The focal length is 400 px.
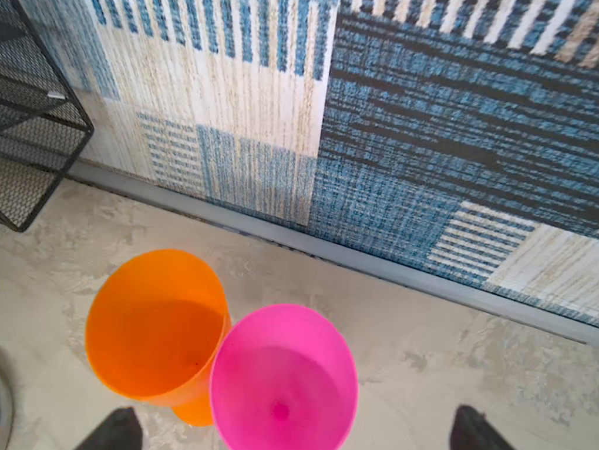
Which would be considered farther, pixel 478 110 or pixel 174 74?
pixel 174 74

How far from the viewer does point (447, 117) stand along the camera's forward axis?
30.7cm

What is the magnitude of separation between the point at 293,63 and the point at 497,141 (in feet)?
0.556

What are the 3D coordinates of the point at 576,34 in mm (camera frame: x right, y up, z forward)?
(165, 106, 235)

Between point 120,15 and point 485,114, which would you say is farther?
point 120,15

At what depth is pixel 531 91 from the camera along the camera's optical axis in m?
0.272

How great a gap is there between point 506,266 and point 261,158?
281 mm

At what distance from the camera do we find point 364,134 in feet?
1.135

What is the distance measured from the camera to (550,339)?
16.59 inches

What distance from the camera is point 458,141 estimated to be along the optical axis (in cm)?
32.1

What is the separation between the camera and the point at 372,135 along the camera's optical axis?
0.344 m

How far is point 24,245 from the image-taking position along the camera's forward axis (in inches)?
17.23

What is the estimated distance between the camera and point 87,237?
0.446m

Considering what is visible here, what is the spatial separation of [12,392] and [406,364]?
1.222 feet

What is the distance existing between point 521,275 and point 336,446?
0.311m

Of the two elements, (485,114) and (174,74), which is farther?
(174,74)

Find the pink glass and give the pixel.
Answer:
[284, 387]

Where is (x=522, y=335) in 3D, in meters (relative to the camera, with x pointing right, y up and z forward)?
(0.233, -0.106, 0.422)
